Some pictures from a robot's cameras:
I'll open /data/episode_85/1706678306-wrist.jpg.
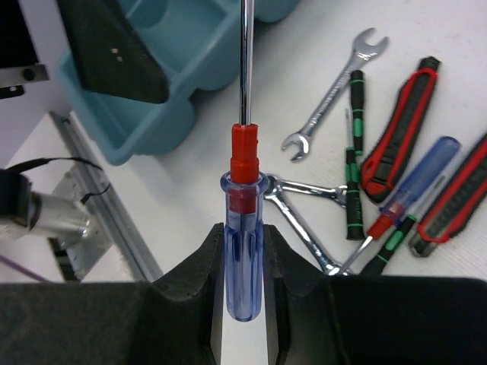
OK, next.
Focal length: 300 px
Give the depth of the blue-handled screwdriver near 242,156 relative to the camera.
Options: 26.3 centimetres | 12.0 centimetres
12.0 centimetres
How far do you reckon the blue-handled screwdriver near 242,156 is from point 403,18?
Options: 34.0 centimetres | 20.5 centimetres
34.0 centimetres
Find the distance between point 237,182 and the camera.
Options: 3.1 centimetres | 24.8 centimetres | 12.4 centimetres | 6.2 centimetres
12.4 centimetres
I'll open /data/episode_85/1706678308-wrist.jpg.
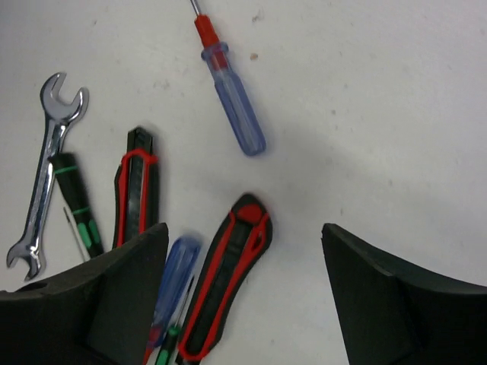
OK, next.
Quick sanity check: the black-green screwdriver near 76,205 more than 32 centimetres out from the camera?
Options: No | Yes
No
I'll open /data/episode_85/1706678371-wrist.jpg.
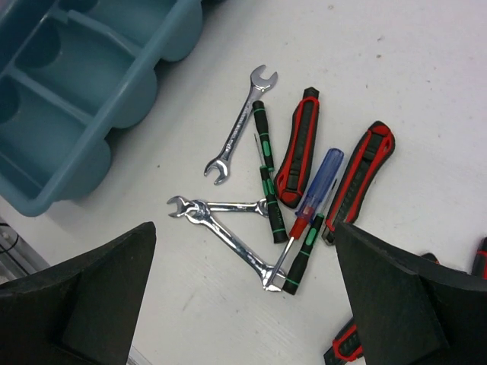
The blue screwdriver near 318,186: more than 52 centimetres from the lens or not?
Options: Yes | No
No
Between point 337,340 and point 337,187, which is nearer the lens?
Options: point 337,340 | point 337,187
point 337,340
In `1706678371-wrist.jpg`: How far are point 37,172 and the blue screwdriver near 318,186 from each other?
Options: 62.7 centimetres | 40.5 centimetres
40.5 centimetres
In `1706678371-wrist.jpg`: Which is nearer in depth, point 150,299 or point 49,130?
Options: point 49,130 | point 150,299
point 150,299
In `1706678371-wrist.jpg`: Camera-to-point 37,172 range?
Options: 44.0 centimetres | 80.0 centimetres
44.0 centimetres
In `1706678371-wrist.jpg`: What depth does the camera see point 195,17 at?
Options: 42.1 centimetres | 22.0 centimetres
42.1 centimetres
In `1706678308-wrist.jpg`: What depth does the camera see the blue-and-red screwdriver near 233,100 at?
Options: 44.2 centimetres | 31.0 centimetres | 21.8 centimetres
21.8 centimetres
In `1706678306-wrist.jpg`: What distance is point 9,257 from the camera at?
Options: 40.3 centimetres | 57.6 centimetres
57.6 centimetres
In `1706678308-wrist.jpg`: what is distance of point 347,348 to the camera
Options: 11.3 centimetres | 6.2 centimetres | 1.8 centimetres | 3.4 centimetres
11.3 centimetres
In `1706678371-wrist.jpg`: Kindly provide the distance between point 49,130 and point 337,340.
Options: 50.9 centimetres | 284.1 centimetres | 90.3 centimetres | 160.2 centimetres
50.9 centimetres
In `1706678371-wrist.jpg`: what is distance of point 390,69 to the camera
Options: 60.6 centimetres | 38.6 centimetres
38.6 centimetres
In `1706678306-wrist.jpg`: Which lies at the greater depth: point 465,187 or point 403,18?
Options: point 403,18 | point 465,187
point 403,18
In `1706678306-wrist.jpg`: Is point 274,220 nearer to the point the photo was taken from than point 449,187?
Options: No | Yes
No
